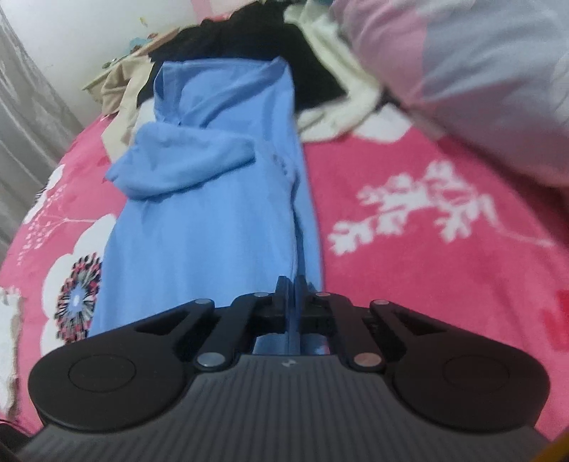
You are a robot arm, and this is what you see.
As for the spot at pixel (345, 322) and the spot at pixel (443, 67), the farther away is the spot at pixel (443, 67).
The z-distance from the camera to the spot at pixel (339, 9) is 0.223 m.
The spot at pixel (302, 432) has a depth from the camera of 0.035 m.
The range from the camera to the spot at pixel (345, 92) is 0.249 m.
The distance between the lens and the spot at pixel (150, 36) is 0.977 m.
The depth of the spot at pixel (193, 161) is 0.203 m.
